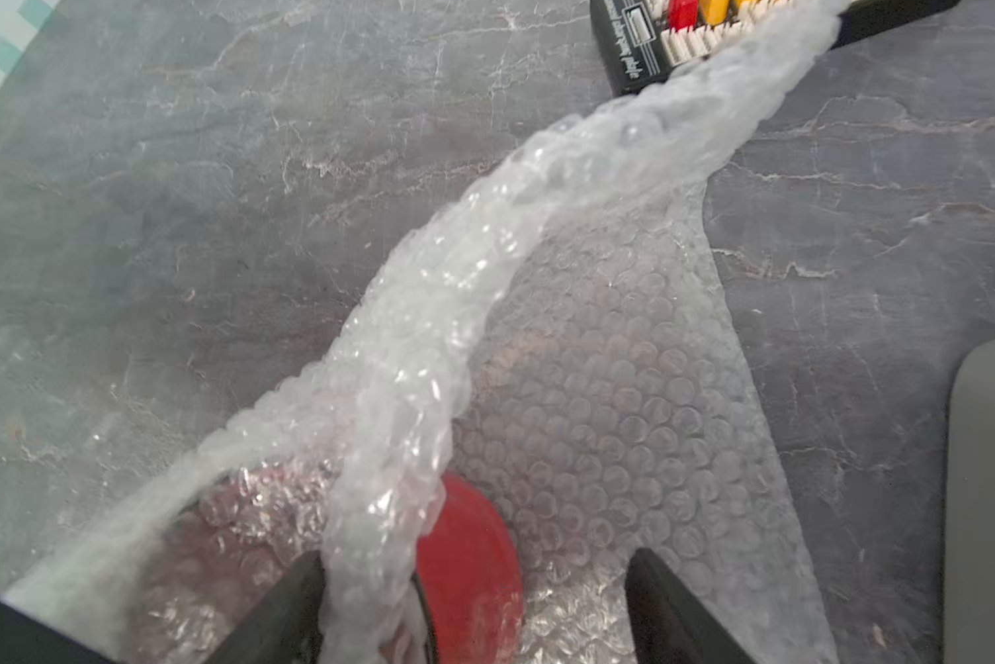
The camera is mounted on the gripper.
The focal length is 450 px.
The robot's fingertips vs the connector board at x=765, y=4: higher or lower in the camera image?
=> Lower
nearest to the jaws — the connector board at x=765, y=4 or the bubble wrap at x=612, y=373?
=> The bubble wrap
